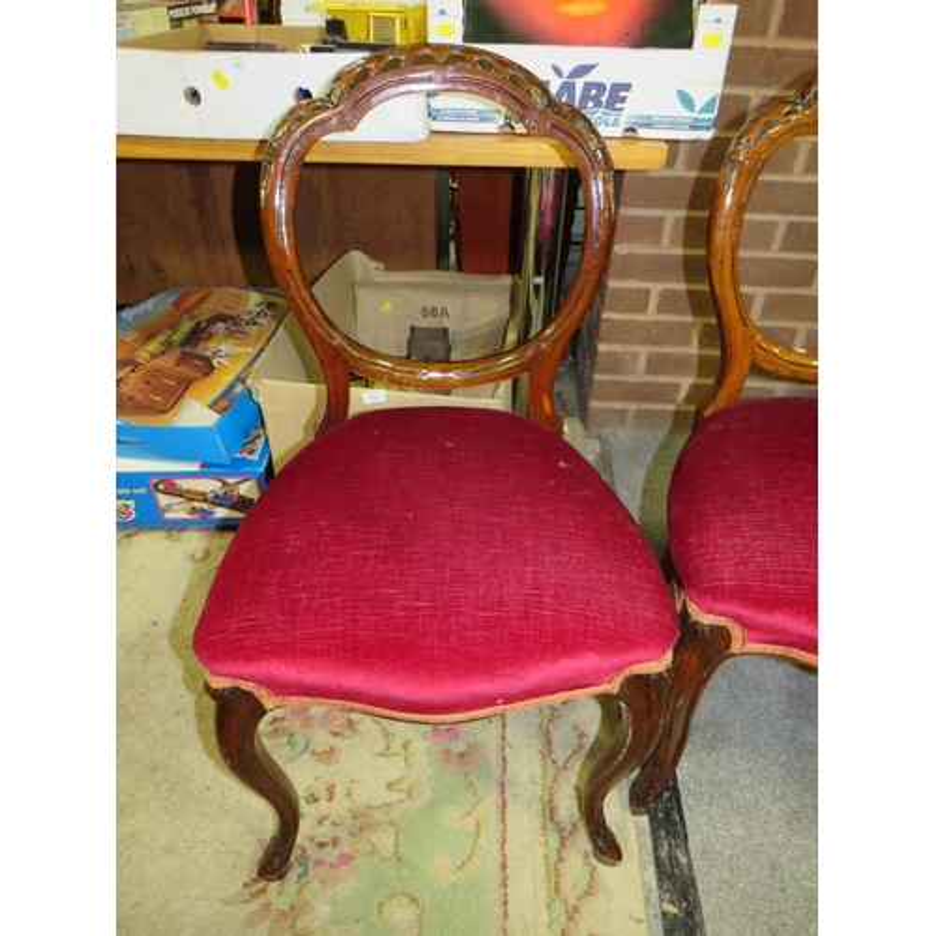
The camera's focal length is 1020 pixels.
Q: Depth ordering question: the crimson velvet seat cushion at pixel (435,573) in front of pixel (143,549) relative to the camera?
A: Yes.
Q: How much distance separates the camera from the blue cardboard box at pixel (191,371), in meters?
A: Maybe 1.57 meters.
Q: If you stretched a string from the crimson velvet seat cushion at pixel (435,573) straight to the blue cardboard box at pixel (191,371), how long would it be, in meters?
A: roughly 0.74 meters
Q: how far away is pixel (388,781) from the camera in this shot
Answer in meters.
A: The camera is 1.31 meters from pixel (388,781).
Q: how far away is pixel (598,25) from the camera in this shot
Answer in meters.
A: Maybe 1.20 meters.
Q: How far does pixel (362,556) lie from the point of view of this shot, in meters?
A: Close to 1.01 meters.
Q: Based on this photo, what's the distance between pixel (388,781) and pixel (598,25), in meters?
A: The distance is about 0.97 meters.
